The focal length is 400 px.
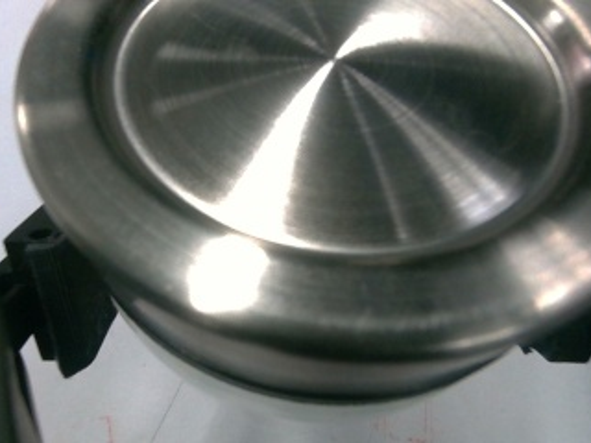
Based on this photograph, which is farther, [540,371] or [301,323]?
[540,371]

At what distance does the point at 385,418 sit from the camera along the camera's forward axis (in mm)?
195

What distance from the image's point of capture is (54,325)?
0.08m

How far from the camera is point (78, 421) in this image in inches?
7.17

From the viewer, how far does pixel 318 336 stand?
5.7cm

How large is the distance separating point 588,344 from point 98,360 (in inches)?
7.85

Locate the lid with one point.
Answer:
(331, 139)

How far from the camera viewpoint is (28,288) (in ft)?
0.24

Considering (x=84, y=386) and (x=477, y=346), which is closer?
(x=477, y=346)

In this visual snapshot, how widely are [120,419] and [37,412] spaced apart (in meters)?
0.04

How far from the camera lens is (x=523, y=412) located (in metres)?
0.20

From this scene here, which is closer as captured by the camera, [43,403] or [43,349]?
[43,349]

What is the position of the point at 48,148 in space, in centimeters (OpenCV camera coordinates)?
(-4.4, -1.3, 6.8)

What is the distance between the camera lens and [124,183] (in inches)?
2.62

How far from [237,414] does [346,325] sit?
15.8 cm

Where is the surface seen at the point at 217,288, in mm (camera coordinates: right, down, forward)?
(-12, 10, 59)

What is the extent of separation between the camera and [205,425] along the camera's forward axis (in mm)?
186

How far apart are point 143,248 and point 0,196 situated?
23.6 centimetres
